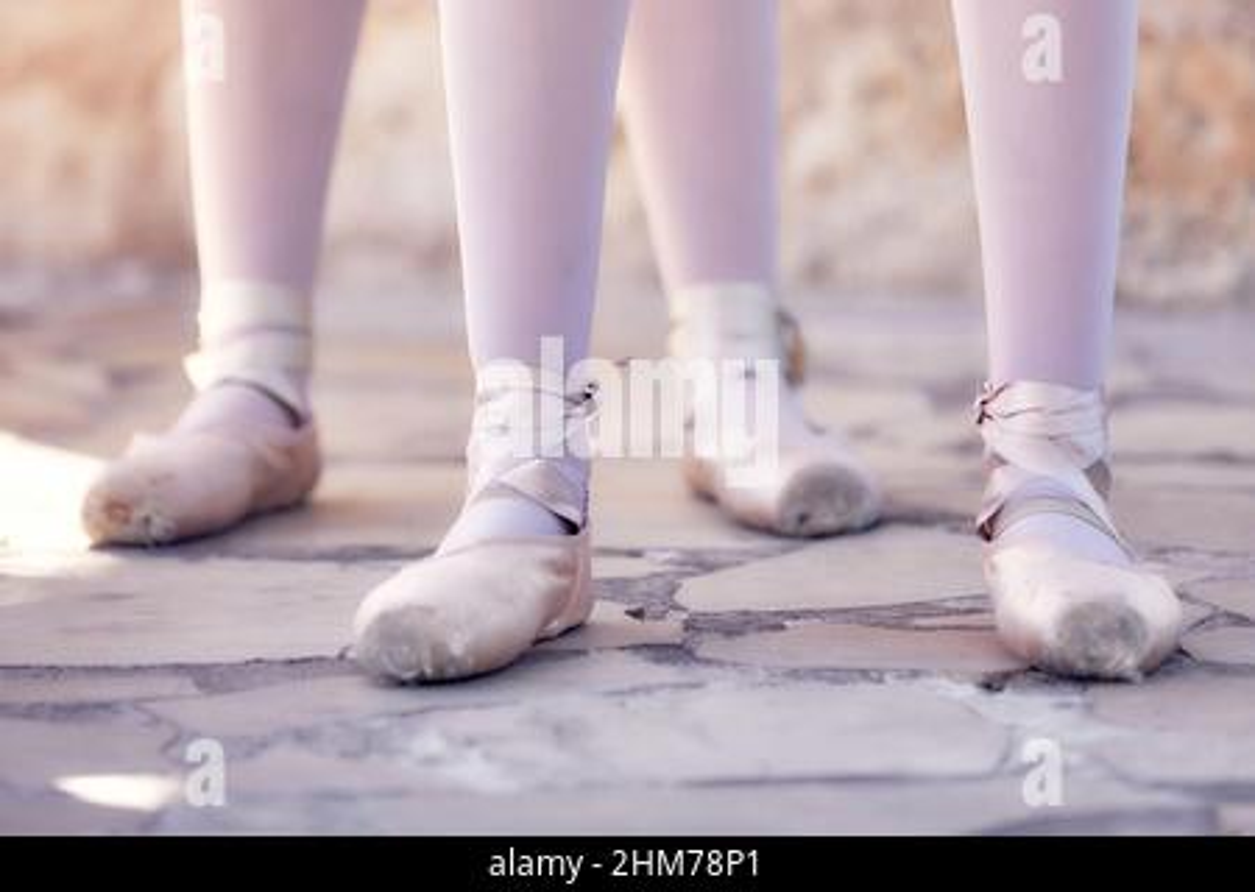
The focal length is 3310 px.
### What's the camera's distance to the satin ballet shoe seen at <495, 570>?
~1.75 metres

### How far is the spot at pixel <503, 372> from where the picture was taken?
~1.80 metres

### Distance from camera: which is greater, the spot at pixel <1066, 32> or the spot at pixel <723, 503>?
the spot at pixel <723, 503>

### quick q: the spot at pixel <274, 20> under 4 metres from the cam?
yes

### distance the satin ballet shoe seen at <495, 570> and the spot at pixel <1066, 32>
~0.43 metres

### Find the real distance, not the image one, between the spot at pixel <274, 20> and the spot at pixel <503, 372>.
~0.49 metres

